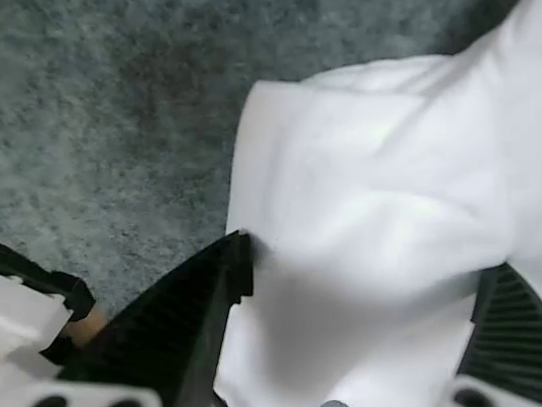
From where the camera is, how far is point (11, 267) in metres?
0.153

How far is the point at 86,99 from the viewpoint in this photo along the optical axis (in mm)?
106

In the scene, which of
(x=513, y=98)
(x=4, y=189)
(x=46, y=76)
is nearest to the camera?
(x=513, y=98)

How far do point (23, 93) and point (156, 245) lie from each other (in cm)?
5.2

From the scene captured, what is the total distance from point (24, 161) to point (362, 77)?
9.2 cm

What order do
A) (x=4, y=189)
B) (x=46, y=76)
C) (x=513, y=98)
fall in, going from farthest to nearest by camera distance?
(x=4, y=189)
(x=46, y=76)
(x=513, y=98)

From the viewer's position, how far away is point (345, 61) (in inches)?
3.34

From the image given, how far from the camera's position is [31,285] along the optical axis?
0.153 metres

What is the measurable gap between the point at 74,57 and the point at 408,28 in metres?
0.070

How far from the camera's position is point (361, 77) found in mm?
87

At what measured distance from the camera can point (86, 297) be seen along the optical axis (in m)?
0.158

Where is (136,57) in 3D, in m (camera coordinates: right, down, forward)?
(-0.028, -0.031, 0.095)

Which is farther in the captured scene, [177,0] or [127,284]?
[127,284]

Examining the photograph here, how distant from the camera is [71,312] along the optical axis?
0.159 metres

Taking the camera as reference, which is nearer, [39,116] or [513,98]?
[513,98]

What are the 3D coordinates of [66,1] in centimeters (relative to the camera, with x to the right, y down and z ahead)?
(-4.1, -4.1, 9.2)

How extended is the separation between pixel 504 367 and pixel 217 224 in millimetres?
71

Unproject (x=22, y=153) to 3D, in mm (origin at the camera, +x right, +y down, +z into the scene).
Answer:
(-65, -13, 122)

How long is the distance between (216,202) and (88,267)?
58mm

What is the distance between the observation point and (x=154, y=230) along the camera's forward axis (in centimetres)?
12.9

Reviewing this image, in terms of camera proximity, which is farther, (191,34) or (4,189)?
(4,189)

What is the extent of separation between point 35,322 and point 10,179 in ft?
0.158

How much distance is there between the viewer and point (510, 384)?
0.078 metres
